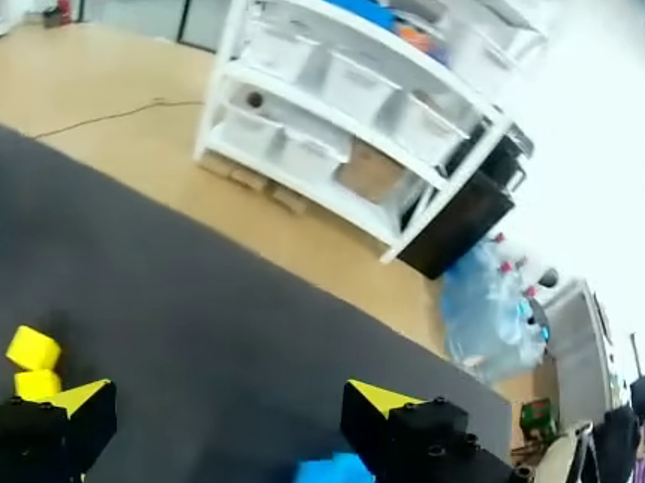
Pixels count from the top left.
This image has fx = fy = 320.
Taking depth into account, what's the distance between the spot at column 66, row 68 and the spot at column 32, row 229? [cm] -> approx. 250.2 centimeters
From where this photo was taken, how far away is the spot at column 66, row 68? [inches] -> approx. 62.3 inches
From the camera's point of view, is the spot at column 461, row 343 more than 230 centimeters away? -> no
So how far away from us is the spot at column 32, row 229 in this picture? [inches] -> approx. 8.9 inches
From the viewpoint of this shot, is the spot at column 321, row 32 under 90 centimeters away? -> no
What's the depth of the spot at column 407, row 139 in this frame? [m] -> approx. 1.241 meters
